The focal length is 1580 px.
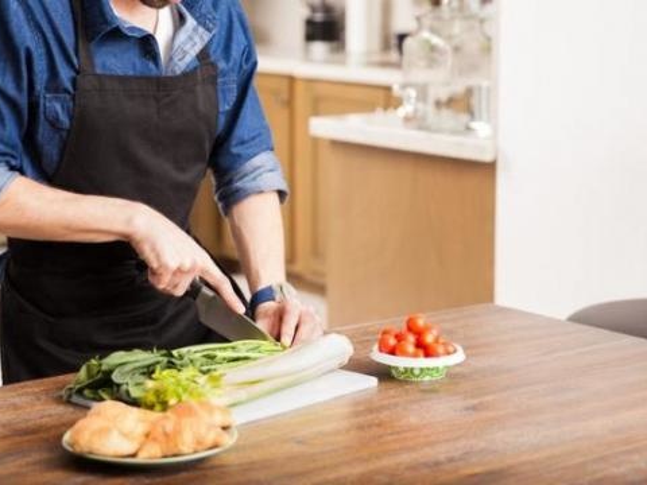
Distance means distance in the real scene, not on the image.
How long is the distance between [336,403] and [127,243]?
18.6 inches

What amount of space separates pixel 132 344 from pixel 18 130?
356mm

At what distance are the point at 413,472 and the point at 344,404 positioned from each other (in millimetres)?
271

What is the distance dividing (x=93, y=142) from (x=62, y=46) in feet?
0.47

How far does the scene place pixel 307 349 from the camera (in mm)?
1974

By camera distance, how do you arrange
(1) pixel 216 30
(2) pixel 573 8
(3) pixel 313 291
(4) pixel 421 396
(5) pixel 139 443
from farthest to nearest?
1. (3) pixel 313 291
2. (2) pixel 573 8
3. (1) pixel 216 30
4. (4) pixel 421 396
5. (5) pixel 139 443

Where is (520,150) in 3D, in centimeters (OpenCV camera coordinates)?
(47, -22, 378)

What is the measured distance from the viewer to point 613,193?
3722mm

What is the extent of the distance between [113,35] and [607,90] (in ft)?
5.87

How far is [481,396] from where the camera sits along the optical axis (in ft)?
6.46

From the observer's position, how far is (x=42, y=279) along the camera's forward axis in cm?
225

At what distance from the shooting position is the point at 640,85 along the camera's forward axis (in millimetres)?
3642

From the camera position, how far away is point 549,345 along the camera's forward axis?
224 centimetres

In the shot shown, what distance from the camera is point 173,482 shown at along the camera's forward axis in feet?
5.32

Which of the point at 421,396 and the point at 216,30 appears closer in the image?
the point at 421,396

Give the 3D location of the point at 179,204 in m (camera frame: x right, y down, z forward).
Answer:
(-0.21, -0.06, 2.34)

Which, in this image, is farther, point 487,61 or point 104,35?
point 487,61

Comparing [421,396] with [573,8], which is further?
[573,8]

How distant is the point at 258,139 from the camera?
2.42m

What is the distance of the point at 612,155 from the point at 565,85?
0.21m

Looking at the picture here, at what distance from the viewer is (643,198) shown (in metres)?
3.66

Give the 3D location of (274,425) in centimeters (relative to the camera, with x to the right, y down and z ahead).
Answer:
(-6, 21, 184)

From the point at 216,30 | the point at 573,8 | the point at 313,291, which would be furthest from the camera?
the point at 313,291
